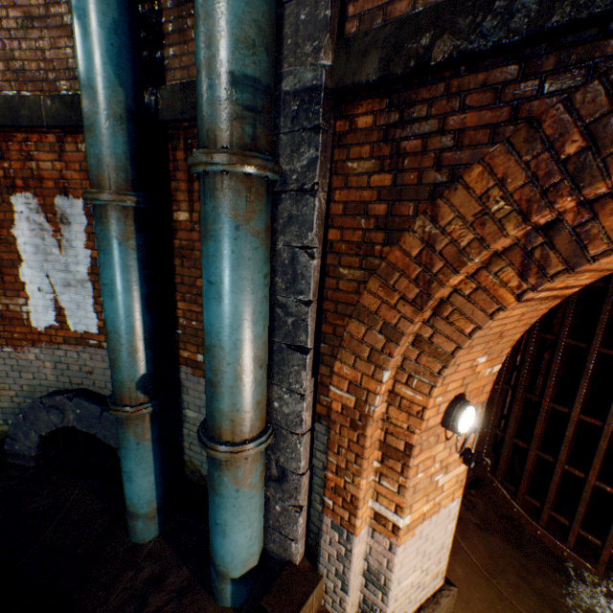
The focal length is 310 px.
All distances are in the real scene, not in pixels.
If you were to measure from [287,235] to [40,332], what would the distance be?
3674 millimetres

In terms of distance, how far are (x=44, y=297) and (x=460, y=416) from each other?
464cm

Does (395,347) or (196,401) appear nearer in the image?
(395,347)

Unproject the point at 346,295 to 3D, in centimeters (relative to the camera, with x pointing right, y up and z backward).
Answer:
(30, 8, -231)

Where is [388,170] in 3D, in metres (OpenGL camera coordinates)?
(0.53, 0.87, -1.98)

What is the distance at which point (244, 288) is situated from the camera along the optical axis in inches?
86.4

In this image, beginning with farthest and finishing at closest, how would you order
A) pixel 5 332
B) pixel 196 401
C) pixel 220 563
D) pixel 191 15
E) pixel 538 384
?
1. pixel 538 384
2. pixel 5 332
3. pixel 196 401
4. pixel 220 563
5. pixel 191 15

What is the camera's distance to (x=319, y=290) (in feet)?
7.74

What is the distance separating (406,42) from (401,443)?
100 inches

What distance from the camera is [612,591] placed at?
11.5 feet

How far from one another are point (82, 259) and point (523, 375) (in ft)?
18.6

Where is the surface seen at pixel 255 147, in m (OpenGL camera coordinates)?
(-0.34, 1.04, -2.00)

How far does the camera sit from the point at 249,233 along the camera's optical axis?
2.11 m

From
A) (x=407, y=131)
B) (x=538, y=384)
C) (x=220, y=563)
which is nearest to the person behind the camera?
(x=407, y=131)

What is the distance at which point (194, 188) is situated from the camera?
2900 mm

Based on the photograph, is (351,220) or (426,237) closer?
(426,237)

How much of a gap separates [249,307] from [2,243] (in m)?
3.53

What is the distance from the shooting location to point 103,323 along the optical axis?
3670 millimetres

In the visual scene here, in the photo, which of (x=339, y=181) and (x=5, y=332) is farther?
(x=5, y=332)

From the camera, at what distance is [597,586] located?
3.61 metres

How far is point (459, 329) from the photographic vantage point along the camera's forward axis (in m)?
1.85

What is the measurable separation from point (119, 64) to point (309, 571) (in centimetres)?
461

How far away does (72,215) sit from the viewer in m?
3.43
